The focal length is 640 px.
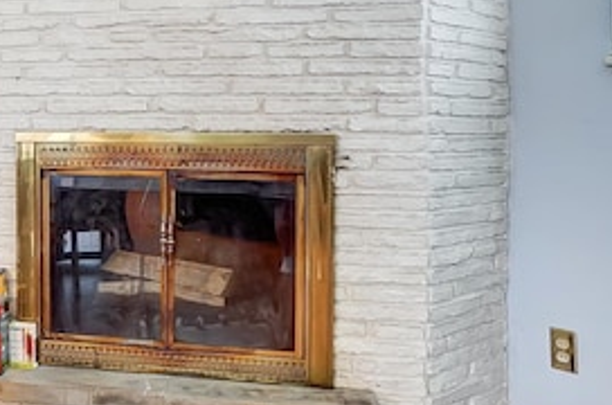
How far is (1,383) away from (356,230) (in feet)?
3.69

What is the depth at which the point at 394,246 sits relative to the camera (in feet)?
6.36

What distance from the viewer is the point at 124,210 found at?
1.95 meters

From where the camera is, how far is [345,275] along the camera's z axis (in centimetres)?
195

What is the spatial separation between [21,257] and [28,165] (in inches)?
11.5

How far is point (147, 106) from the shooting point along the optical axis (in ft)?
6.09

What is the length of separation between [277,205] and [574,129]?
0.89 metres

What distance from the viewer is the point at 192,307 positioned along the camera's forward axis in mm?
2002

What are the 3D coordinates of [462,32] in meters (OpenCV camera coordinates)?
(0.45, -0.52, 2.00)

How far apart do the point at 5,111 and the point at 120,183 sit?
432 mm

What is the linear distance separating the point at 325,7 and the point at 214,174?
583 mm

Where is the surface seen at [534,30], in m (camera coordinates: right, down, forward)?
(0.68, -0.54, 2.12)

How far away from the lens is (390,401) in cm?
198

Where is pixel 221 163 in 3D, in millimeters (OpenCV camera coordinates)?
(-256, -119, 1883)

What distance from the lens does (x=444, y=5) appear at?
1931mm

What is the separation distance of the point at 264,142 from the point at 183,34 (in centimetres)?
40

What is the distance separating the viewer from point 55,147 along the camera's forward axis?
1.86m

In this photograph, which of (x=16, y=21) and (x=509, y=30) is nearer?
(x=16, y=21)

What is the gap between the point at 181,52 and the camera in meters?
1.84
